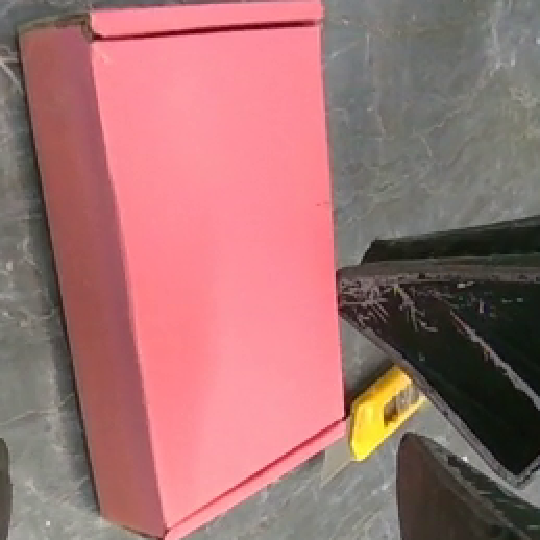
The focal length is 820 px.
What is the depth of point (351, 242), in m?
0.290
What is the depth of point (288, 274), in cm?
22.6
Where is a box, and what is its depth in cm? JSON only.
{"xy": [190, 251], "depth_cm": 19.9}
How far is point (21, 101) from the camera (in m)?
0.190
